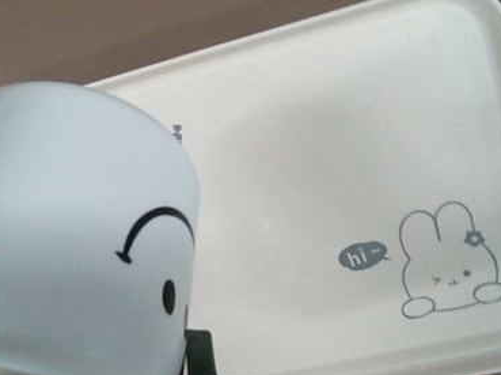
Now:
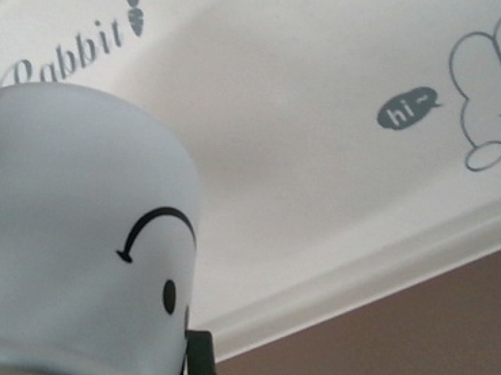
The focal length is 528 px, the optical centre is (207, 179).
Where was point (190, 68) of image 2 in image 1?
[206, 186]
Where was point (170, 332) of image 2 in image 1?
moved
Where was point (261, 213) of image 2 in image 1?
[234, 312]
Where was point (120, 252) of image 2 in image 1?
moved
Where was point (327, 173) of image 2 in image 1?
[293, 291]
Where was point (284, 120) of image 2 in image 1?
[267, 241]
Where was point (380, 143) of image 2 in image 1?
[338, 277]
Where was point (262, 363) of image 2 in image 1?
out of view
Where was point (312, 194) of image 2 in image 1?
[278, 306]
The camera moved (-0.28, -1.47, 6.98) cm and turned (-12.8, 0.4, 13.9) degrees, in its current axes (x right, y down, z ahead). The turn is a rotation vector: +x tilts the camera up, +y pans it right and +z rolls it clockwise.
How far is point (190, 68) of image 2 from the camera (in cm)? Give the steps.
In image 1: (206, 186)
Lens distortion: small
Without the rotation = (206, 186) rotated by (12.8, -0.4, -13.9) degrees = (190, 68)
Parallax in x = 190 - 190 = 0 px, too small to triangulate
Depth: about 24.4 cm
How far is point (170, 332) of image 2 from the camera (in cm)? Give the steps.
In image 1: it moved, so can't triangulate
Depth: about 12.9 cm
